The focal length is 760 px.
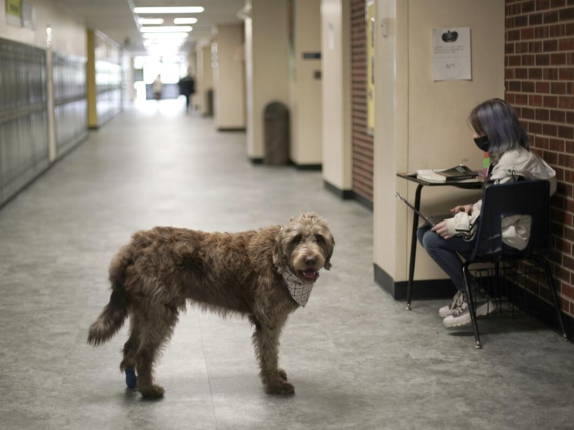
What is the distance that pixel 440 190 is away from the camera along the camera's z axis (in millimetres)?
4620

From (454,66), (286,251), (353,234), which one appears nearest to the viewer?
(286,251)

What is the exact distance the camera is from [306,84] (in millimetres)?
11056

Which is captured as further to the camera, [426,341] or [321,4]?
[321,4]

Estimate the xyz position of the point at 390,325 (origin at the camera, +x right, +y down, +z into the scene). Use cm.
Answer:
(58, 62, 428)

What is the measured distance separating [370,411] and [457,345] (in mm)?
967

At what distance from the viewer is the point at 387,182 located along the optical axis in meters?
4.77

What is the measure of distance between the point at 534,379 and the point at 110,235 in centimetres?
436

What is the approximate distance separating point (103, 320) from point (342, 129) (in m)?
6.04

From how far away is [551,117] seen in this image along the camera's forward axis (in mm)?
4090

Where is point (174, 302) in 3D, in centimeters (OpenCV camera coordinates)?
(-46, 36, 314)

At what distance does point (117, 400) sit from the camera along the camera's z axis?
324 centimetres

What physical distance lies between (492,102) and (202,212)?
178 inches

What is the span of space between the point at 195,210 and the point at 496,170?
462 centimetres

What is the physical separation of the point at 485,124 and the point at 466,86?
0.77 metres

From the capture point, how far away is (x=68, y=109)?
14.5m

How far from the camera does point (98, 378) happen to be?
3505 millimetres

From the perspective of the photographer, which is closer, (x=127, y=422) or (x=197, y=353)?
(x=127, y=422)

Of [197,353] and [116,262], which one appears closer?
[116,262]

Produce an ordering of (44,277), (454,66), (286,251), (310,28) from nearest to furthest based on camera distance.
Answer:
1. (286,251)
2. (454,66)
3. (44,277)
4. (310,28)

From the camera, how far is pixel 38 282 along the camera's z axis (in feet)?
17.2

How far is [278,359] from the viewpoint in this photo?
3.65 m

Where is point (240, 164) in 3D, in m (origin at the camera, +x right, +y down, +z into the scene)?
(-0.76, -0.83, 12.60)
